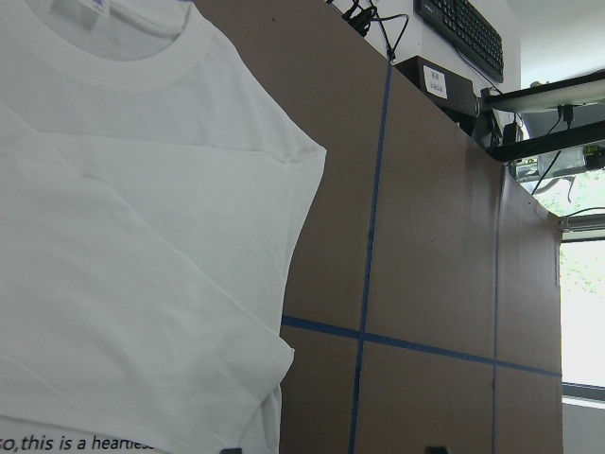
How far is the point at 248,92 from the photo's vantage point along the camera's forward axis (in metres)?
0.461

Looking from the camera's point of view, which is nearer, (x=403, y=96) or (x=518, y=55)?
(x=403, y=96)

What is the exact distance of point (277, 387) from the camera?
1.432 ft

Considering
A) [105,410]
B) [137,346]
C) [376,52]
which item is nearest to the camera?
[105,410]

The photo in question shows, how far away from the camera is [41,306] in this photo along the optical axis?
0.305 m

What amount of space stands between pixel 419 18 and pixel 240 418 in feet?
2.935

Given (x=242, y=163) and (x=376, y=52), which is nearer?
(x=242, y=163)

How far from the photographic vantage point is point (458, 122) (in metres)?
0.962

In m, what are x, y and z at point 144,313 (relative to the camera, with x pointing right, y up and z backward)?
(-0.128, -0.068, -0.355)

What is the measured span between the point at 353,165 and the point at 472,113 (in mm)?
501

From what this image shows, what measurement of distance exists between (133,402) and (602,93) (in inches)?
33.69

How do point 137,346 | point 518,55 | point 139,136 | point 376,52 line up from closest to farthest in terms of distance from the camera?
1. point 137,346
2. point 139,136
3. point 376,52
4. point 518,55

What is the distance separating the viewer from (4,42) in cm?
30.7

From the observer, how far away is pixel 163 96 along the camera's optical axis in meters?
0.391

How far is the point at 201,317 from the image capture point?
1.283ft

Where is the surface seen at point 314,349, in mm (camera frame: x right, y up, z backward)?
(13, -134, -492)

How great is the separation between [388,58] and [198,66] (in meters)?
0.534

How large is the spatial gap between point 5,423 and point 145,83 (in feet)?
0.904

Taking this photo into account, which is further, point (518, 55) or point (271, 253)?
point (518, 55)

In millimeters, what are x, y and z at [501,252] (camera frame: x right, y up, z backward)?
(402, -46, -890)

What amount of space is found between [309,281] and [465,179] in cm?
44.9

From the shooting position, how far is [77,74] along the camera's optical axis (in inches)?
13.42

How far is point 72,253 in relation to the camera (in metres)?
0.324
